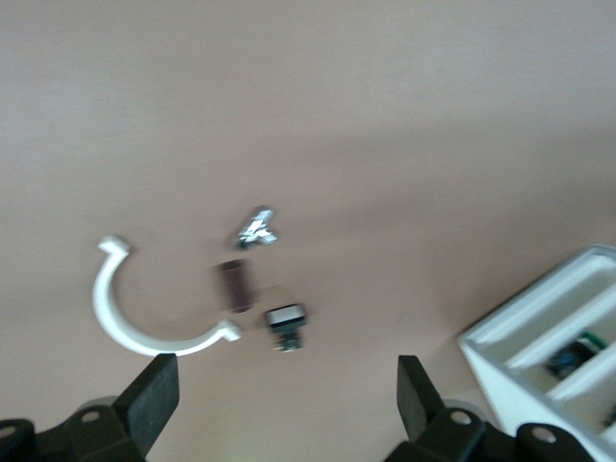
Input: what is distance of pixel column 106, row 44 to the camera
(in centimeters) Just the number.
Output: 38.0
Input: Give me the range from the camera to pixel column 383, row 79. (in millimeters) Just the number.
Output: 457
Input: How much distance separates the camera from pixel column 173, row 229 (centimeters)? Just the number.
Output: 44.7
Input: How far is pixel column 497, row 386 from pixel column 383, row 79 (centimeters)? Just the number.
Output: 46.4
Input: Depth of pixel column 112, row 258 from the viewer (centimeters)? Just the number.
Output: 42.6
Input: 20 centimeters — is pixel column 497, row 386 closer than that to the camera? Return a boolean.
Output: False
